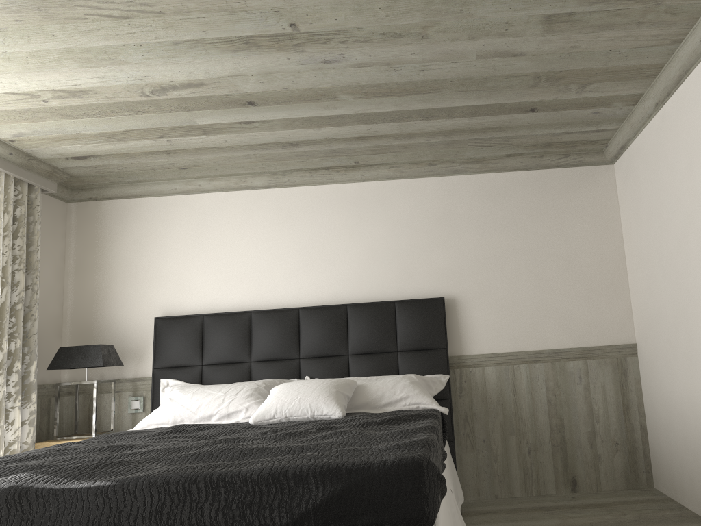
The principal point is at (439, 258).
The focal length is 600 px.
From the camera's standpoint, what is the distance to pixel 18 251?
4401 mm

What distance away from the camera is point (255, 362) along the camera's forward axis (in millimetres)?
4856

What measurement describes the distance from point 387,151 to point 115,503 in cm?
331

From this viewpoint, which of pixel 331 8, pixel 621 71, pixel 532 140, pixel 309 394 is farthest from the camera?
pixel 532 140

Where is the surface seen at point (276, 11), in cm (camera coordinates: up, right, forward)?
(117, -78, 284)

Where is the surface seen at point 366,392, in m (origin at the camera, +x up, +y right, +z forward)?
(-0.95, -0.53, 4.26)

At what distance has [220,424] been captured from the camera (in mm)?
3849

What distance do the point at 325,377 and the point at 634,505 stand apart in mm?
2491

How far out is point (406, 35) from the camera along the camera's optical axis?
312cm

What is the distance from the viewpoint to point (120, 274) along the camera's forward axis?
5.12 metres

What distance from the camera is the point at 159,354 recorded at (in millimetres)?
4873

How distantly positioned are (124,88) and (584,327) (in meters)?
3.74

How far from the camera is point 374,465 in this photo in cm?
206

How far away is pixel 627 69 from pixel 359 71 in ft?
5.35

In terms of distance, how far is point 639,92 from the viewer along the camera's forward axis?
4014 mm

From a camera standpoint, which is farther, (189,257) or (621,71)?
(189,257)

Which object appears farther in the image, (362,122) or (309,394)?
(362,122)

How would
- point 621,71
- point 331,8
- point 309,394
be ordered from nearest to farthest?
point 331,8 → point 621,71 → point 309,394

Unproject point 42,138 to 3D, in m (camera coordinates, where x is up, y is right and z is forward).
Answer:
(0.82, -2.72, 4.09)

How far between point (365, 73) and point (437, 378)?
2408 millimetres

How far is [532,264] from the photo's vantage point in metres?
5.09

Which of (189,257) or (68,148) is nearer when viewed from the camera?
(68,148)

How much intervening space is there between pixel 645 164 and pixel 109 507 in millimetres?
3902
